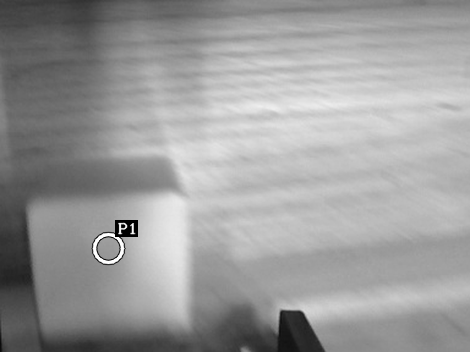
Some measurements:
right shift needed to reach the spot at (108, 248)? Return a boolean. false
